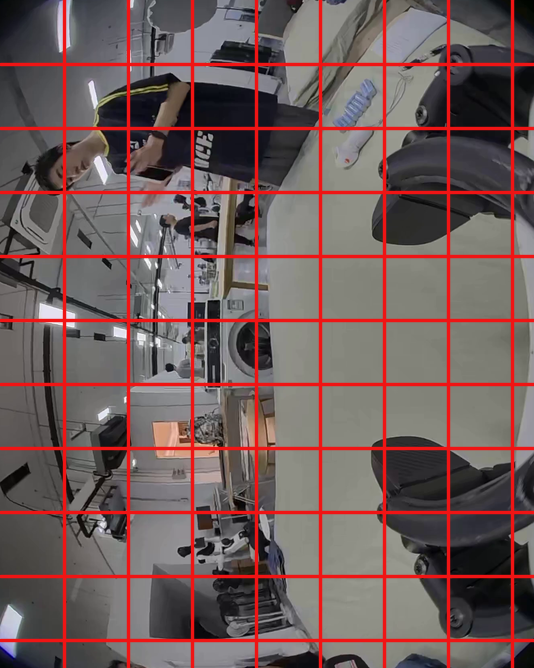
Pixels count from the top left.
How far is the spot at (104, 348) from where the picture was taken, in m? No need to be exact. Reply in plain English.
About 6.7m.

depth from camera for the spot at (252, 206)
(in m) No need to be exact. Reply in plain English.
Depth: 3.9m.

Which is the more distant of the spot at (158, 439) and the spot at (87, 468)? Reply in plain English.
The spot at (158, 439) is the more distant one.

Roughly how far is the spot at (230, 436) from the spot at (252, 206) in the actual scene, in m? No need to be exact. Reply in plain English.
Roughly 3.9m in a straight line.

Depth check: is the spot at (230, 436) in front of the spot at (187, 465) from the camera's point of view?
yes

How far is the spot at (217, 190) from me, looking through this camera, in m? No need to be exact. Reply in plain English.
I'd estimate 3.7m.

